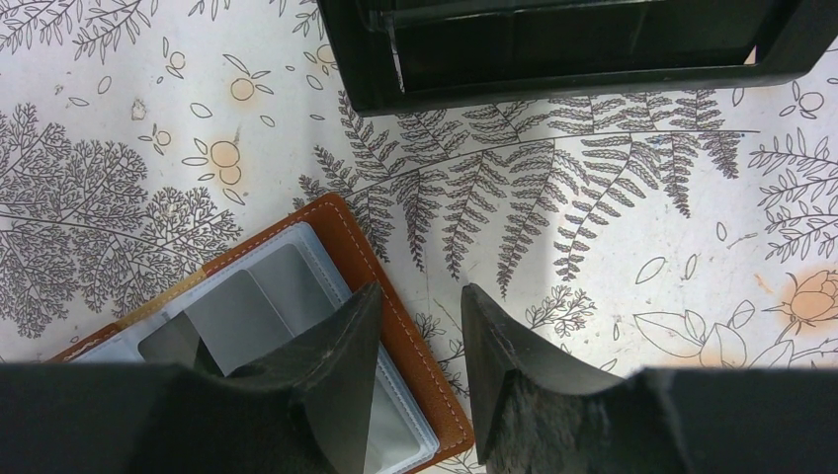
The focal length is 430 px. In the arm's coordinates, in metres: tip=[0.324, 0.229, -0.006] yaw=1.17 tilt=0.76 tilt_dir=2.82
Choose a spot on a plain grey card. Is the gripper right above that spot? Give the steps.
Plain grey card: pixel (234, 316)
Spot straight below the gripper: (421, 290)
Gap right in the picture ≈ -0.066 m
Gap up in the picture ≈ -0.008 m
Picture right, in the arm's axes = (cos(yaw), sin(yaw)) = (cos(1.17), sin(1.17)) = (0.390, 0.921)
Picture up, in the arm's axes = (-sin(yaw), cos(yaw)) = (-0.921, 0.390)
Move = gap right · picture right + gap up · picture up = -0.066 · (0.390, 0.921) + (-0.008) · (-0.921, 0.390) = (-0.018, -0.064) m
New position = tip + move = (0.324, 0.229) + (-0.018, -0.064) = (0.306, 0.165) m
Distance to move = √((-0.018)² + (-0.064)²) = 0.066 m
Lined up (within 0.02 m)? 0.066 ≥ 0.02, so no
